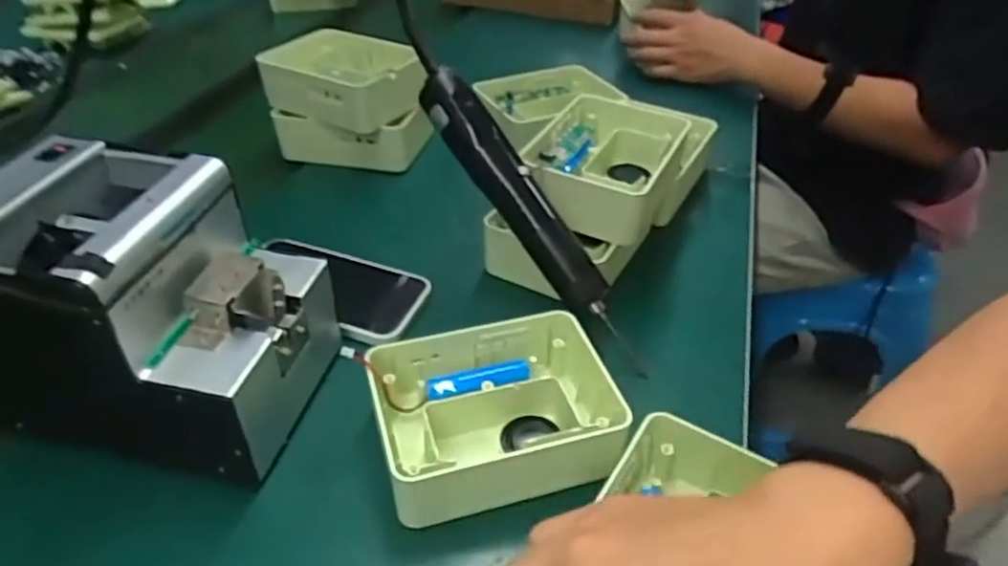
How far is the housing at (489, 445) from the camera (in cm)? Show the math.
Edge pixels: (384, 455), (627, 403)
Actual span across the line of sight: about 15.4 cm
Span in the image = sqrt((627 - 384)^2 + (455 - 403)^2) = 249 px
Focal length: about 690 px
Distance from the camera = focal length * actual span / span in the image = 690 * 15.4 / 249 = 42.7 cm
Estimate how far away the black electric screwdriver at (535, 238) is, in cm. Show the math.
Edge pixels: (429, 74), (643, 377)
Actual span across the line of sight: about 26.5 cm
Span in the image = sqrt((643 - 429)^2 + (377 - 74)^2) = 371 px
Distance from the camera = focal length * actual span / span in the image = 690 * 26.5 / 371 = 49.3 cm
